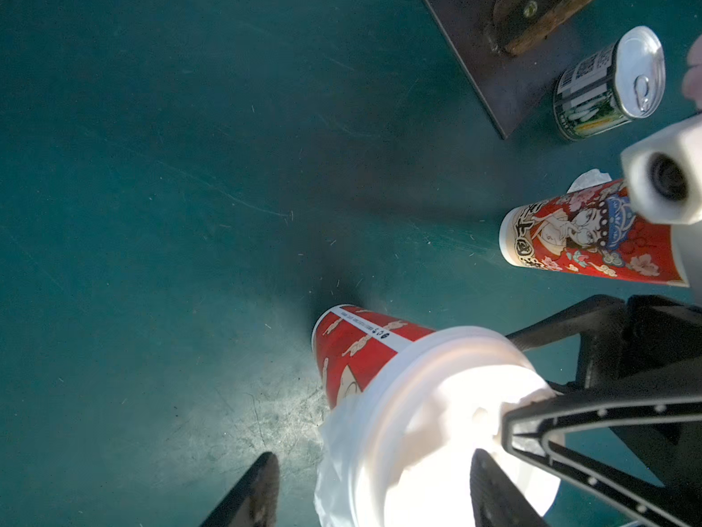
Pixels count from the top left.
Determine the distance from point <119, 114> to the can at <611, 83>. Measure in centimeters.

39.9 centimeters

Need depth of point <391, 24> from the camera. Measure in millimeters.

266 millimeters

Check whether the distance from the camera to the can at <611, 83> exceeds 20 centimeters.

yes

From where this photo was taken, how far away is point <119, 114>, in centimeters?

21.9 centimeters

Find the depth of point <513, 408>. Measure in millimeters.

106 millimeters

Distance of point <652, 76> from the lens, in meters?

0.273 meters

